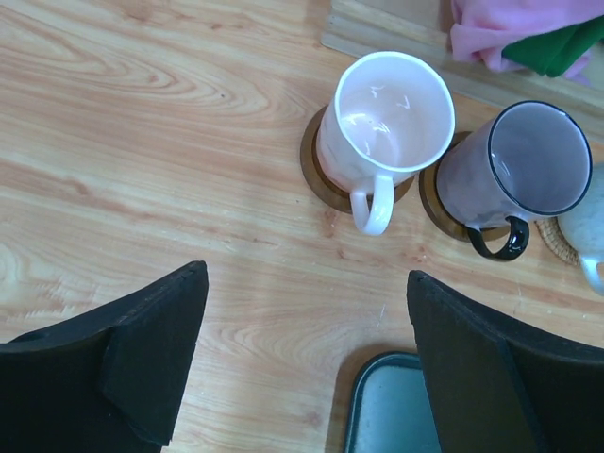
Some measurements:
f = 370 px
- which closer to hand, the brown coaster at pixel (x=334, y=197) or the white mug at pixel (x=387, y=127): the brown coaster
